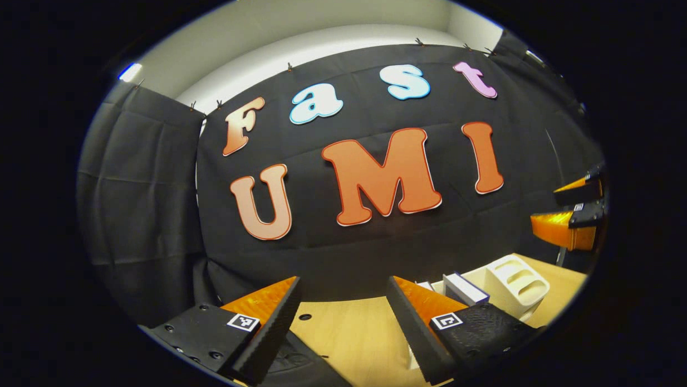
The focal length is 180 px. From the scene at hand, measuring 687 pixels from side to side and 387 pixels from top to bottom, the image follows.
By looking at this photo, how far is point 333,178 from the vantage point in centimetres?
65.2

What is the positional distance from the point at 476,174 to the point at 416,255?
43.2cm

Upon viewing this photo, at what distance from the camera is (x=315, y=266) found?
699mm

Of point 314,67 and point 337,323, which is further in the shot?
point 314,67

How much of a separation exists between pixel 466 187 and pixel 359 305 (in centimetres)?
71.0

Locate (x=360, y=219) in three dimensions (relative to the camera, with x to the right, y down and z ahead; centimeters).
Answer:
(6.1, 10.8, 63.0)

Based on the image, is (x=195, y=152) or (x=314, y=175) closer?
(x=314, y=175)

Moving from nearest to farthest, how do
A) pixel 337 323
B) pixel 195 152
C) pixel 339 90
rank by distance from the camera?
pixel 337 323
pixel 339 90
pixel 195 152

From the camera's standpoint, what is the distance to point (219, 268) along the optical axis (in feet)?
2.708

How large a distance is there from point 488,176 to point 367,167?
1.635 ft

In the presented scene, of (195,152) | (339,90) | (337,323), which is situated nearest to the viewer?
(337,323)

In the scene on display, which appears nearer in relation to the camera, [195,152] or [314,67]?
[314,67]

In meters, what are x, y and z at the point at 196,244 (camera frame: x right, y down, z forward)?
(-0.896, 0.345, 0.767)

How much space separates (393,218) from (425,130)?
391mm

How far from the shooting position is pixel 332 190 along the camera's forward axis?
2.168 feet

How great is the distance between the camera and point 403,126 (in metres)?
0.590

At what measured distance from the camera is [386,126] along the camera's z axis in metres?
0.604

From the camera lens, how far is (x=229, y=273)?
2.673 feet

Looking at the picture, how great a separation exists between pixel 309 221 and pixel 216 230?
0.624 meters

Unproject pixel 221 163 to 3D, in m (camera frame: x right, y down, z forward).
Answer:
(-0.685, -0.200, 0.817)

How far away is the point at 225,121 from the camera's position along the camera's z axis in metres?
0.830

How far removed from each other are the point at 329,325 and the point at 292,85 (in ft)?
4.089

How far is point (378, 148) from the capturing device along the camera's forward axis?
60.7 centimetres
